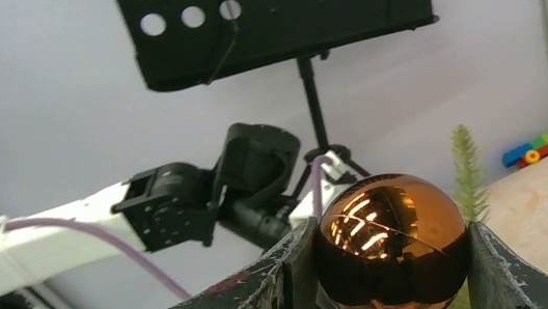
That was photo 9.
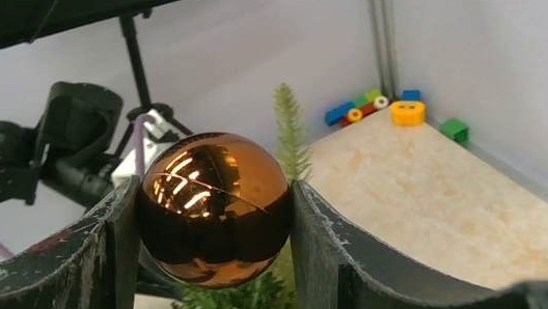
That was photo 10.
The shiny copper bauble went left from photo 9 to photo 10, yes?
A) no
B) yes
B
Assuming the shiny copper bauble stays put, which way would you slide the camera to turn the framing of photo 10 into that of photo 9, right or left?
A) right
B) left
B
